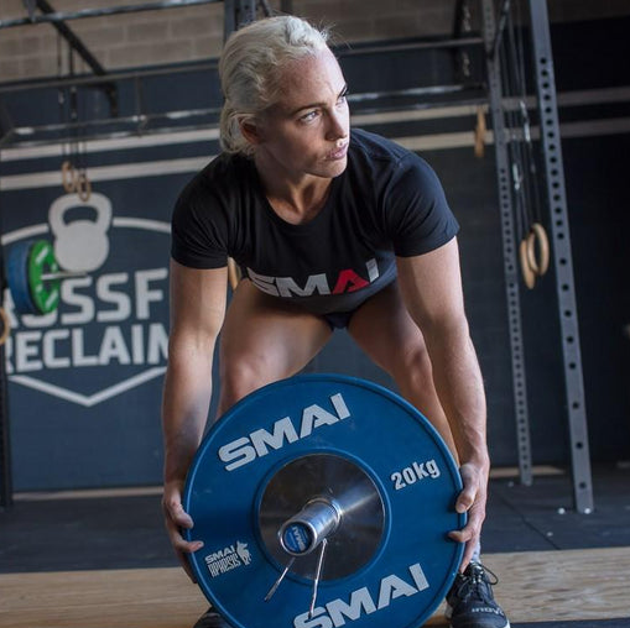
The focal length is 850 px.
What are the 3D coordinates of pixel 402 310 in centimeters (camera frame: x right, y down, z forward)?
(18, -1, 172)

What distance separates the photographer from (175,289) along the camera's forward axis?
1499 millimetres

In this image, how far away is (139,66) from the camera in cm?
643

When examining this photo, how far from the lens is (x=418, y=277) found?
4.70 ft

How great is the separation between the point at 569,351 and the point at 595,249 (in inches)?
118

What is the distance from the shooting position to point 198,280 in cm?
148

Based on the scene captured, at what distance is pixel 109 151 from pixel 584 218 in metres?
3.46

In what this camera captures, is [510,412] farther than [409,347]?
Yes

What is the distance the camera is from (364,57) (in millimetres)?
6083

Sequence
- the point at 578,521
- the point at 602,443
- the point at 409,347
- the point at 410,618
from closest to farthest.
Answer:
the point at 410,618
the point at 409,347
the point at 578,521
the point at 602,443

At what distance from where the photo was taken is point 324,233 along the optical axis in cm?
148

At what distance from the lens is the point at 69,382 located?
6164 millimetres

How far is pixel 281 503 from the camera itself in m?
1.31

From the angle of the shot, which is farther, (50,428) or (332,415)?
(50,428)

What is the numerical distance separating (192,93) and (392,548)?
5.51 m

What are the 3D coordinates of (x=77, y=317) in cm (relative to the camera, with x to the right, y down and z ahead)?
(-173, 2, 621)

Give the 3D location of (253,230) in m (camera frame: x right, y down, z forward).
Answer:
(-0.11, -0.15, 1.50)

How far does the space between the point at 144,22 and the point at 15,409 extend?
3.05 meters

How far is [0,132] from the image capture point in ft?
20.5

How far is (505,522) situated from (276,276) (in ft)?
5.71

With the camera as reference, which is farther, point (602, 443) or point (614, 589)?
point (602, 443)

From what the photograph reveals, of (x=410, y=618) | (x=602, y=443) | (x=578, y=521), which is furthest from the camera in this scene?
(x=602, y=443)

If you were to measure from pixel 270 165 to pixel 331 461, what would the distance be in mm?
512
